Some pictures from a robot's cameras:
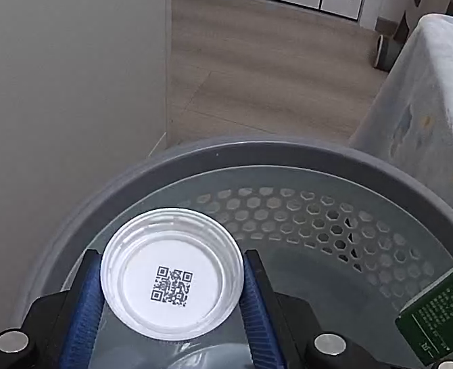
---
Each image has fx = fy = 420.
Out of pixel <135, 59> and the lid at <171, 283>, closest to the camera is the lid at <171, 283>.
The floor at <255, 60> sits 124.0 centimetres from the camera.
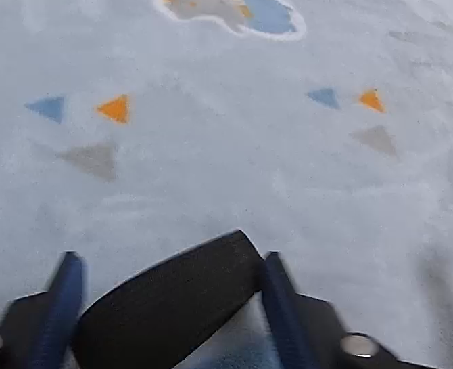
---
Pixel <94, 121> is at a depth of 16.6 centimetres.
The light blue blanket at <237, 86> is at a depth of 19.4 centimetres.
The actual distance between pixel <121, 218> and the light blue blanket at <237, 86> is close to 8.7 centimetres.
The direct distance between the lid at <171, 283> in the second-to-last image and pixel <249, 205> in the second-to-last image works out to 18.2 centimetres.
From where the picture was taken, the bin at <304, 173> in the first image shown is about 27.3 centimetres away.
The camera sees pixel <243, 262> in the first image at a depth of 11.5 centimetres.
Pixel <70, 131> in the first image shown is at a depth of 52.3 centimetres.
